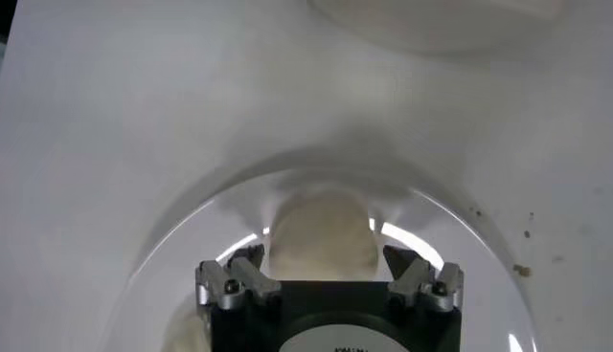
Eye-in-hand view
> What's the length of the vector from the point at (577, 115) to the point at (30, 328)? Use inches. Use a full sentence.
The actual distance between the point at (577, 115) and the point at (30, 328) is close to 18.5 inches.
> Distance of the point at (102, 99) from the lens? Use inches. Use a full sentence.
The photo places the point at (102, 99) at a depth of 10.1 inches.
> Tell me how far into the scene the point at (577, 115) sits, measured from the camera. Use inches. Use a full sentence.
In camera coordinates, the point at (577, 115) has a depth of 10.4 inches.
> Give me the range from the camera to the point at (30, 328). Use inches. Use a full sentence.
Judging by eye, the point at (30, 328) is 9.4 inches from the camera.
> What's the range from the camera to the point at (133, 60)? Use inches. Use a full sentence.
Measured from the camera, the point at (133, 60) is 10.2 inches away.
> From this vantage point, how far off is the point at (397, 22)? Use inches. Use a full sentence.
Seen from the camera, the point at (397, 22) lies at a depth of 10.6 inches.
